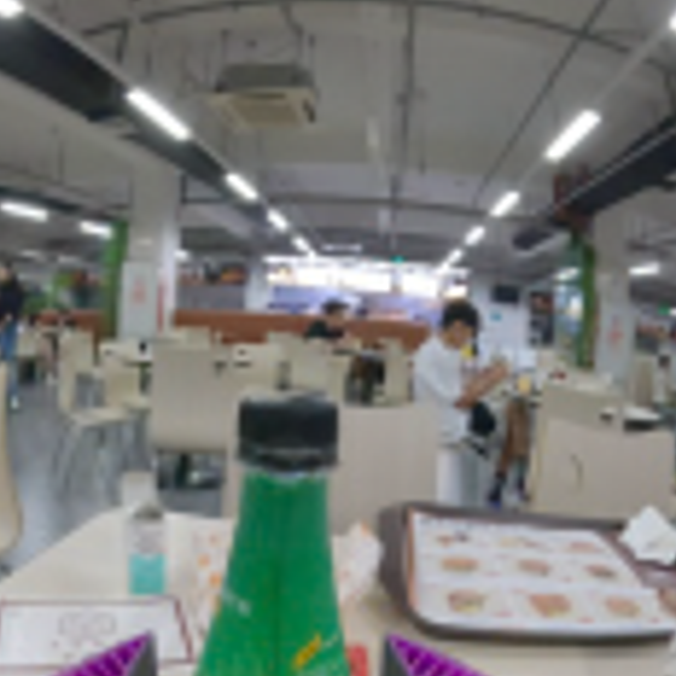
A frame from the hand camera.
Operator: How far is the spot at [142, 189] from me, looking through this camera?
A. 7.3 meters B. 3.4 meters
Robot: A.
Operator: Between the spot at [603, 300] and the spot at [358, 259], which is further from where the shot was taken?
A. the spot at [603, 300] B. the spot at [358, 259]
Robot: B.
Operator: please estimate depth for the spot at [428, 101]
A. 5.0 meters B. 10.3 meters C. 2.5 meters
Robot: A.
